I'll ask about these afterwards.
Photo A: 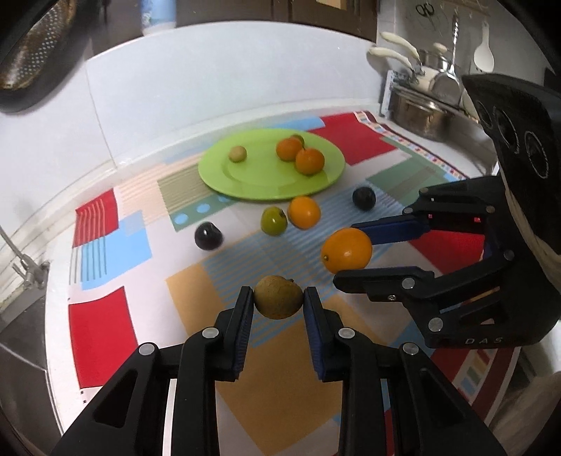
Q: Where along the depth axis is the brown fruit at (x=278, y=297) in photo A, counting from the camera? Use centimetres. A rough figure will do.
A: ~11 centimeters.
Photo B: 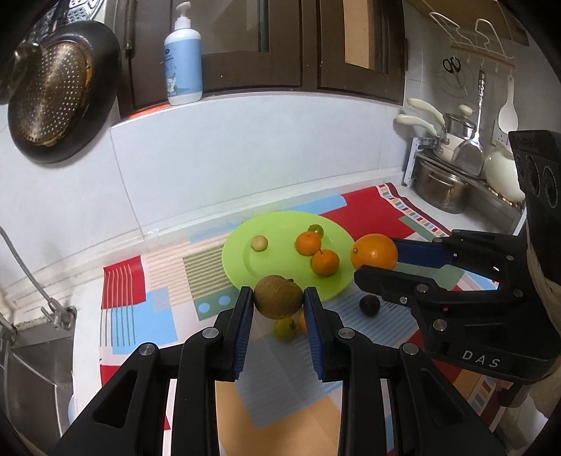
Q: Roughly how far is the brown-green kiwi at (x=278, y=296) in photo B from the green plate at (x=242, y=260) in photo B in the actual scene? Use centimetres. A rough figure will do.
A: ~23 centimeters.
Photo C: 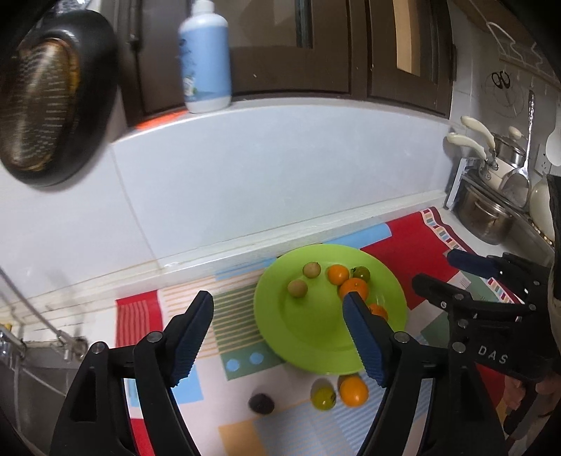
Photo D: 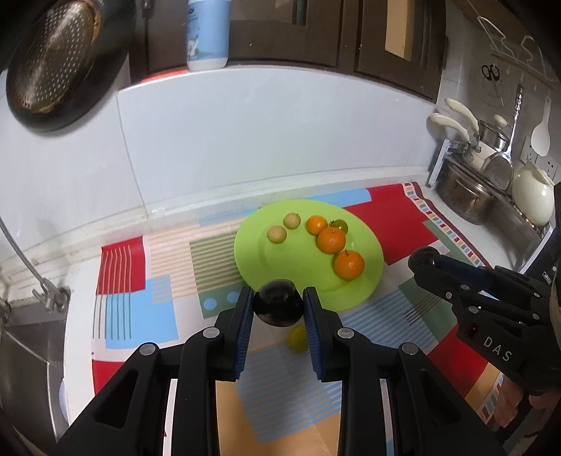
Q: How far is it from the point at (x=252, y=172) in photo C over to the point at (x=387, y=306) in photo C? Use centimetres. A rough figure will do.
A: ~26 centimeters.
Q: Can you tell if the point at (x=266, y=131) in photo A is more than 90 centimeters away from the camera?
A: No.
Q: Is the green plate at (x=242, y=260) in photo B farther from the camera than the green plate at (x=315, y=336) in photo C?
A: Yes.
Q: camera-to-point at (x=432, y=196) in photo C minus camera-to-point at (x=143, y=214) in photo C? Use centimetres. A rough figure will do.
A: ~21 centimeters.
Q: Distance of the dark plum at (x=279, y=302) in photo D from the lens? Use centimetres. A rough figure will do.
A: ~11 centimeters.
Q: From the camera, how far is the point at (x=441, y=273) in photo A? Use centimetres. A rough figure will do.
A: ~19 centimeters.
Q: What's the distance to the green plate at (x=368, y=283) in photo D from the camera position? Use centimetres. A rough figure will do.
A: ~26 centimeters.
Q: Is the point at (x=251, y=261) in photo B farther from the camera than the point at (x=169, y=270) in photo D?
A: Yes.
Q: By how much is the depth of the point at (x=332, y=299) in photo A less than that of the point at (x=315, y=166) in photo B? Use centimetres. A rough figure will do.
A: 26 centimeters.
